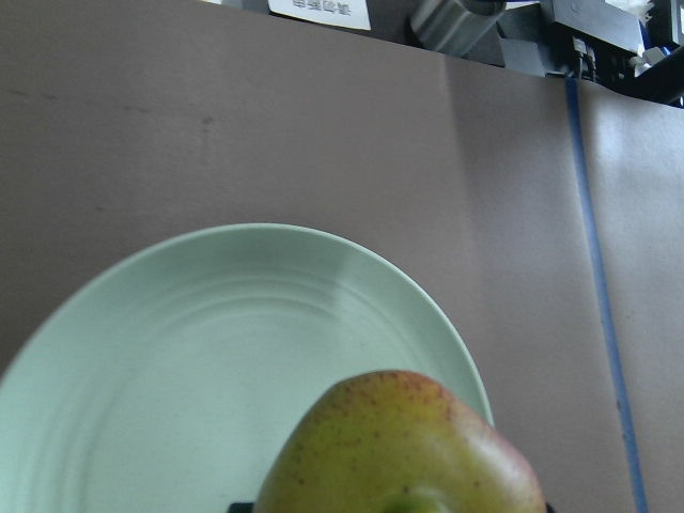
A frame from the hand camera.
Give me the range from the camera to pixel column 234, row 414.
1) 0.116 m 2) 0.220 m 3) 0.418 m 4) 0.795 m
2
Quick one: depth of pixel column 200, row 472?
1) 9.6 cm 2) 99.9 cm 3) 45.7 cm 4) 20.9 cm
4
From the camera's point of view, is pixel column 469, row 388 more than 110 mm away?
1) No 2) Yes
2
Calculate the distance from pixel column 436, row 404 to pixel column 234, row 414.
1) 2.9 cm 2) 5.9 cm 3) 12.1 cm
3
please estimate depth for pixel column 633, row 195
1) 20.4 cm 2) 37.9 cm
2
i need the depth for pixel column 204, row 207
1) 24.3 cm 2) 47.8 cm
1
